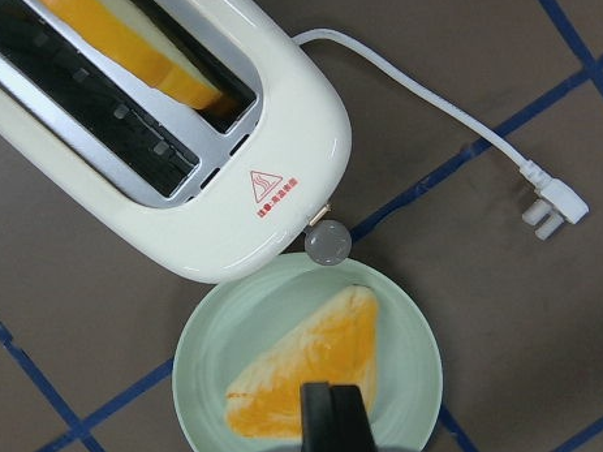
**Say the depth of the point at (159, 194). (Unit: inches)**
Looks like 11.6 in.

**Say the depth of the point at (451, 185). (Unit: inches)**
Looks like 17.7 in.

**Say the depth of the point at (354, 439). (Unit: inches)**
Looks like 5.1 in.

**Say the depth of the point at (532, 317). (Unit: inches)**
Looks like 18.4 in.

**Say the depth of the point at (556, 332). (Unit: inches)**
Looks like 18.5 in.

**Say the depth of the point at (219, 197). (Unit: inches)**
Looks like 11.5 in.

